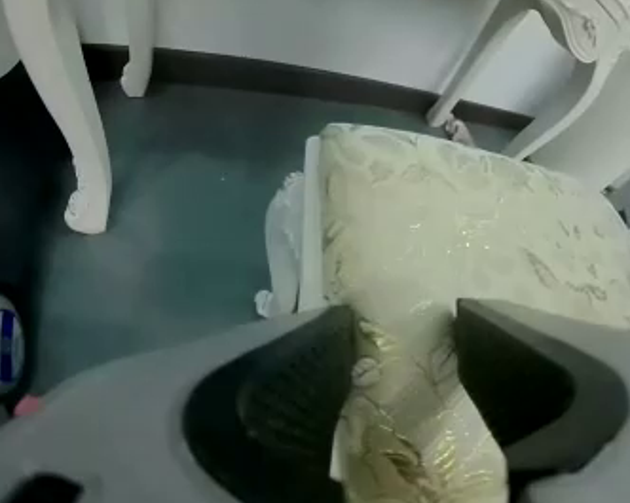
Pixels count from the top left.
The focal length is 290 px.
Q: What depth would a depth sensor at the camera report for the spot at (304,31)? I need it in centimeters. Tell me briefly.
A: Maybe 60.7 centimeters.
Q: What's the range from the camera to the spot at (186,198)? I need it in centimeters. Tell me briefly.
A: I'd estimate 58.0 centimeters.
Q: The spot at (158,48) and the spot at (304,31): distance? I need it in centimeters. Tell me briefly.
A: Just about 38.2 centimeters.
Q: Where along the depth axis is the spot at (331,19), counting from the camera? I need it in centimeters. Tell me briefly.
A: 58.2 centimeters, roughly.
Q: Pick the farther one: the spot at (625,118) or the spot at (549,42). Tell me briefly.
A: The farther one is the spot at (549,42).
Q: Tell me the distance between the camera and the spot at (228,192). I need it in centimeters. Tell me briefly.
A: It's roughly 61.0 centimeters from the lens.
